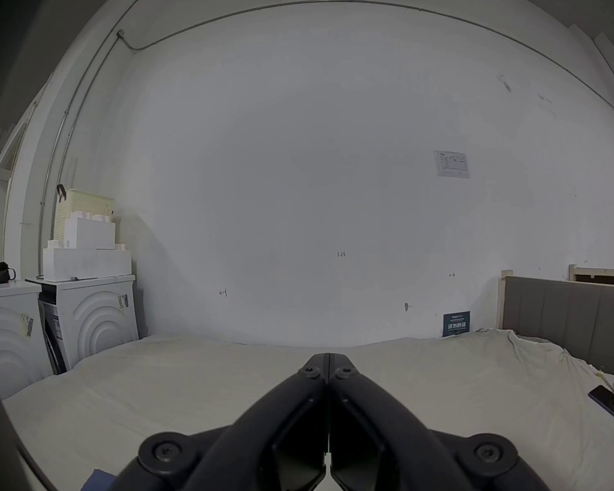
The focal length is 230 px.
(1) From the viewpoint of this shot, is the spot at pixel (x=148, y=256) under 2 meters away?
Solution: yes
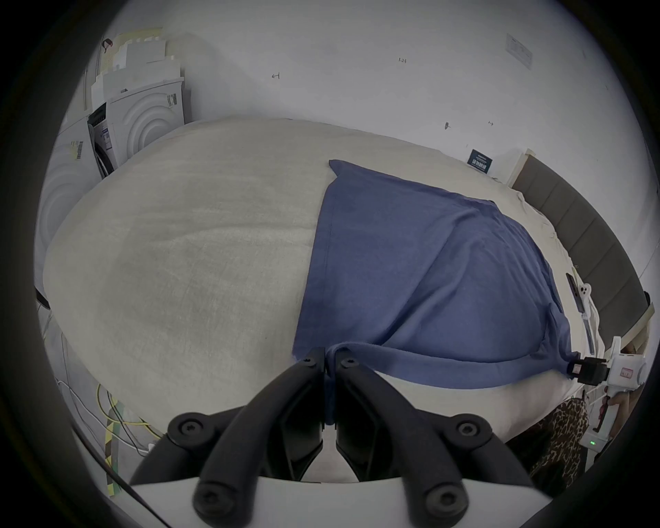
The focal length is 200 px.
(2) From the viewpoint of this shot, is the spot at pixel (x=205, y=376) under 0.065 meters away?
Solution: no
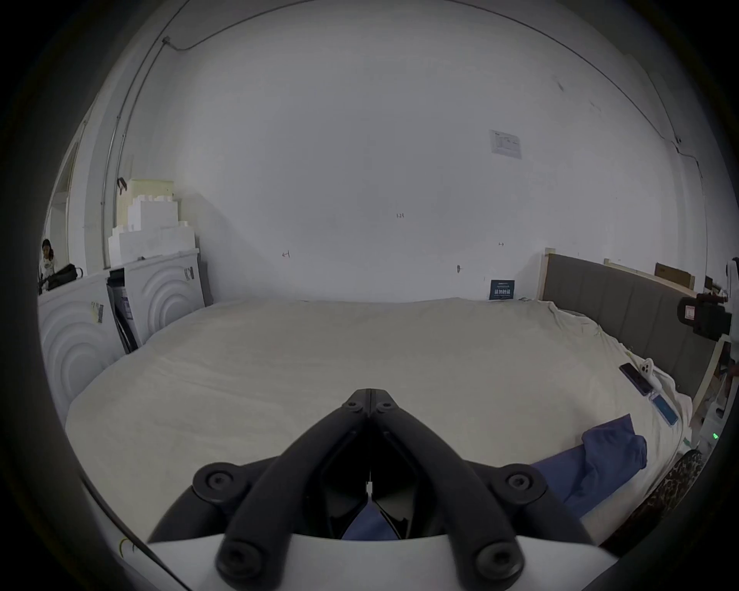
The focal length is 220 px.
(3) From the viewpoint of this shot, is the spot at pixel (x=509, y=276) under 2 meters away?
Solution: yes
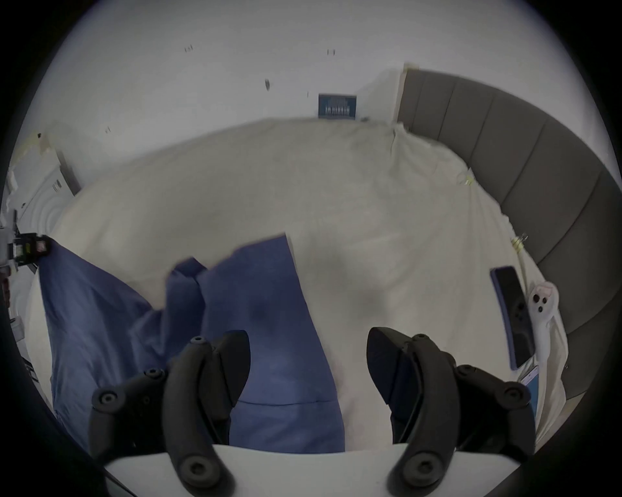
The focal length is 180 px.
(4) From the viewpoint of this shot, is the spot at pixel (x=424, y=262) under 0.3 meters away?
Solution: yes
